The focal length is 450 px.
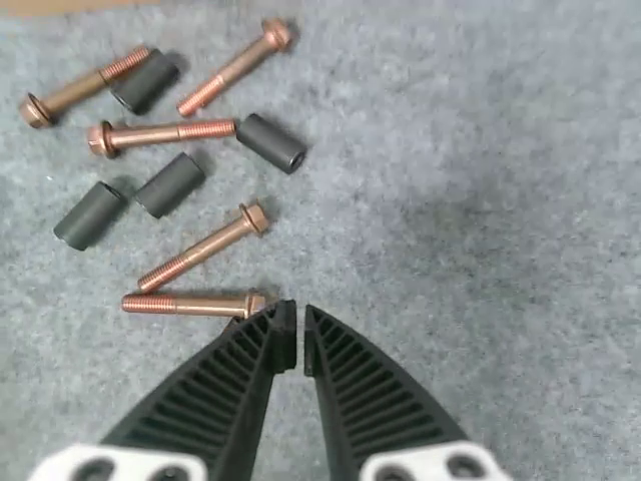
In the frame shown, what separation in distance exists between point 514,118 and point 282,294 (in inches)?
6.36

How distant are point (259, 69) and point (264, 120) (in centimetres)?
3.5

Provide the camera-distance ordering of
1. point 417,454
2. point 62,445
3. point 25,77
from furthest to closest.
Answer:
point 25,77 → point 62,445 → point 417,454

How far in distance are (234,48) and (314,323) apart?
0.646ft

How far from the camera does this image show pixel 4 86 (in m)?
0.252

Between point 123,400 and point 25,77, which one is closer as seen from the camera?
point 123,400

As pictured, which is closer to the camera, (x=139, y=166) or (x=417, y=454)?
(x=417, y=454)

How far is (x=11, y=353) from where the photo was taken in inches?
9.13

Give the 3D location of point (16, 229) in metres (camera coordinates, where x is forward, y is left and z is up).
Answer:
(0.240, 0.167, 0.006)

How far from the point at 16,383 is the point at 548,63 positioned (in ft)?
1.103

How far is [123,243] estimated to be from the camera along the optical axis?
24.0cm

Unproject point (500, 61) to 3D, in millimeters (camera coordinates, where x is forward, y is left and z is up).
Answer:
(260, -97, 103)

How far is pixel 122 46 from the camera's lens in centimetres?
25.8

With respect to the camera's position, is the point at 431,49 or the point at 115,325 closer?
the point at 115,325

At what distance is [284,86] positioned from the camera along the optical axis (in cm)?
25.5

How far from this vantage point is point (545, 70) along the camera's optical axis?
26.0cm

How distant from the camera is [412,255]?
0.243 meters

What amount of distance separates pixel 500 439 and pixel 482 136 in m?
0.161

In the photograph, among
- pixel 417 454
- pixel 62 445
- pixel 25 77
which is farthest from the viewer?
pixel 25 77

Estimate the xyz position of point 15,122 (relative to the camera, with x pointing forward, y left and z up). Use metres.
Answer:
(0.249, 0.174, 0.065)

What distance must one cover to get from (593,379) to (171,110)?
10.55 inches

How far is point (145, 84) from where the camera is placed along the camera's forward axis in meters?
0.239

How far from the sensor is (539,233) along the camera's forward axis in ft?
0.805
